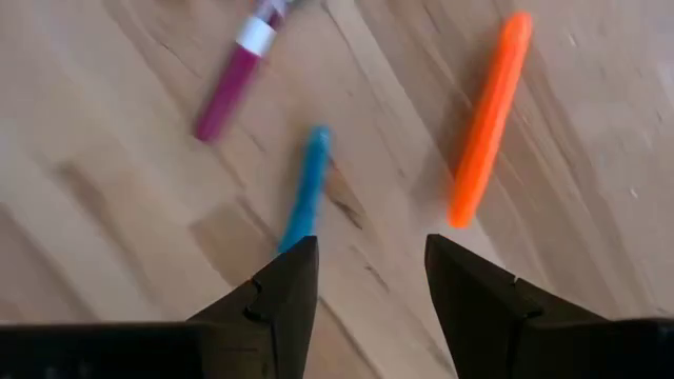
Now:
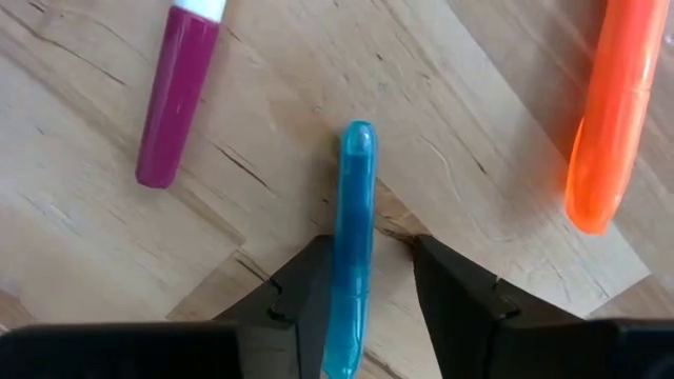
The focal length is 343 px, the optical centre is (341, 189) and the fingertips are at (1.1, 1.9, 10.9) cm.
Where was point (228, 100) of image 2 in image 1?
[256, 100]
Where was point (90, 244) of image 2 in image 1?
[156, 169]
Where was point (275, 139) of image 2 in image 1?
[277, 126]
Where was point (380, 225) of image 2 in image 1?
[332, 197]
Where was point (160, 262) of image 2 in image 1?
[193, 189]
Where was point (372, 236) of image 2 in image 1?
[319, 198]
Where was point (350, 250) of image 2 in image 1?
[304, 203]
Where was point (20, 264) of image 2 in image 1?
[114, 173]
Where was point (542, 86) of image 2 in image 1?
[445, 132]
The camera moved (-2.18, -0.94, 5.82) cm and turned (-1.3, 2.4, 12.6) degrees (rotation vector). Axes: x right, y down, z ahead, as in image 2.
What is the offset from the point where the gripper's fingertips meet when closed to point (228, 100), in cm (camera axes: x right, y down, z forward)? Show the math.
Match in image 1: (256, 100)
Lens distortion: small
With the camera's turn undone = (256, 100) rotated by (1.3, -2.4, -12.6) degrees = (222, 113)
Disparity in y = 113 − 100 = 13 px
Pixels from centre = 113 − 189 = -76 px
Depth = (focal length × move down − pixels from centre × move ahead) / disparity = (343 × (-0.94) − (-76) × 5.82) / 13 = (-322.42 − (-442.32)) / 13 = 119.9 / 13 = 9.2 cm
Right of the camera = (x − centre x) × depth / focal length = (228 − 341) × 9.2 / 343 = -3.0 cm
Down from the camera = (y − centre y) × depth / focal length = (100 − 189) × 9.2 / 343 = -2.4 cm
From the fingertips = (right, down, depth) − fingertips = (-3.0, -2.4, 9.2) − (1.1, 1.9, 10.9) = (-4.1, -4.3, -1.7) cm
Would the fingertips close on that exact spot? no
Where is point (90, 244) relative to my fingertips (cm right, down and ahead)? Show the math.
Match in image 1: (156, 169)
Lens distortion: small
With the camera's turn undone = (156, 169) rotated by (1.3, -2.4, -12.6) degrees = (136, 204)
Disparity in x = 136 − 90 = 46 px
Pixels from centre = 136 − 341 = -205 px
Depth = (focal length × move right − pixels from centre × move ahead) / disparity = (343 × (-2.18) − (-205) × 5.82) / 46 = (-747.74 − (-1193.1)) / 46 = 445.36 / 46 = 9.7 cm
Right of the camera ≈ -7.3 cm
Down from the camera ≈ 1.6 cm
From the fingertips = (right, down, depth) − fingertips = (-7.3, 1.6, 9.7) − (1.1, 1.9, 10.9) = (-8.4, -0.3, -1.2) cm
Would the fingertips close on that exact spot? no
